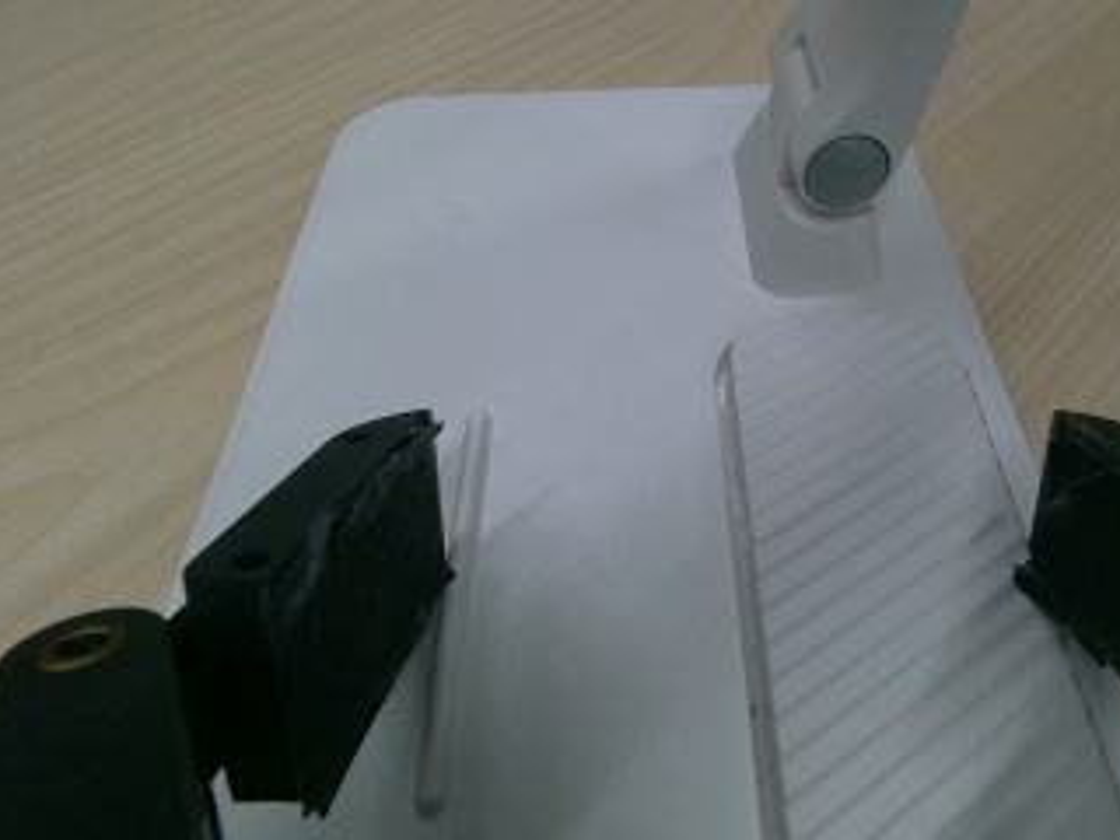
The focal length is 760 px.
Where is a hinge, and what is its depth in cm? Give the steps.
Pixel: (834, 159)
Endpoints: (806, 171), (887, 171)
Size in the image = 887 − 806 = 81 px
Real size ≈ 1.4 cm
Distance from the camera = focal length × real size ÷ size in the image = 760 × 1.4 ÷ 81 = 13.1 cm
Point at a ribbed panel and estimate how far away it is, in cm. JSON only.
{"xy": [880, 526], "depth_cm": 12.2}
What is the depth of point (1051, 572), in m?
0.094
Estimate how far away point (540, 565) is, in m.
0.116
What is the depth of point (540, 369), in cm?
14.2
